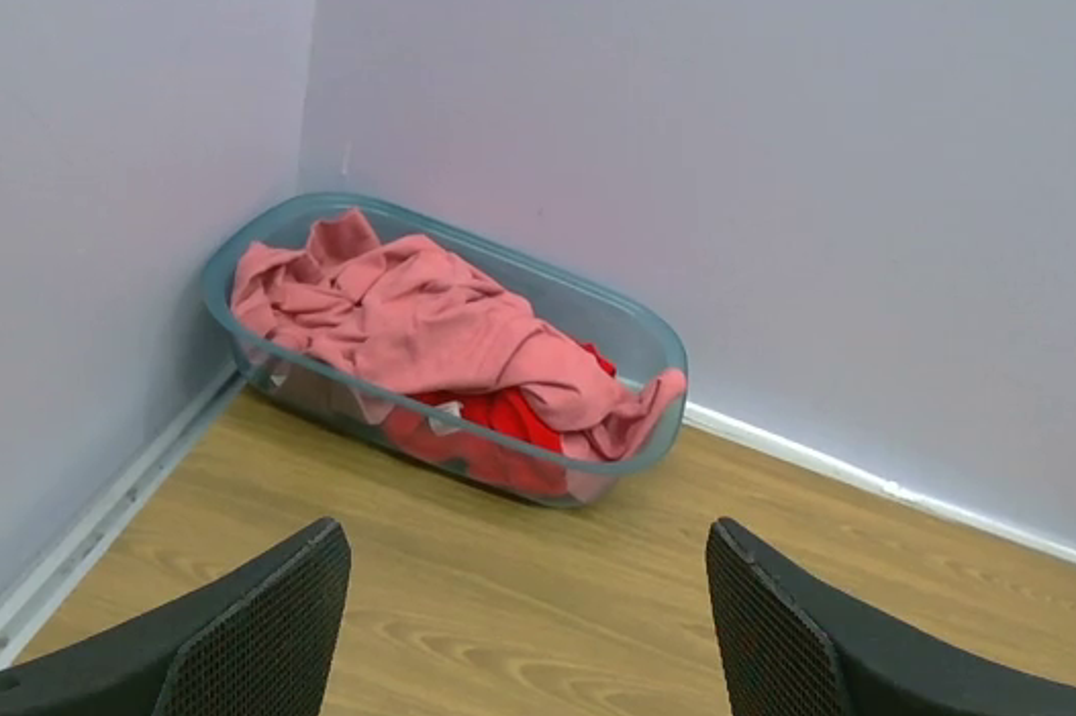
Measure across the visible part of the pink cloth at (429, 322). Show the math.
Actual size ≈ 32.7 cm
Edges: (249, 249), (658, 416)
Apparent size = sqrt((658 - 249)^2 + (416 - 249)^2) = 442 px
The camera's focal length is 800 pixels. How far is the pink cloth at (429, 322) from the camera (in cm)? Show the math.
Depth = focal length * actual size / apparent size = 800 * 32.7 / 442 = 59.2 cm
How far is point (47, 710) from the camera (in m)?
0.065
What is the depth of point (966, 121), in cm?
58.1
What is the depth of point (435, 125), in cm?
65.5
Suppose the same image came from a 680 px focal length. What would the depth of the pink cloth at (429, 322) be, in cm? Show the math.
Depth = focal length * actual size / apparent size = 680 * 32.7 / 442 = 50.3 cm
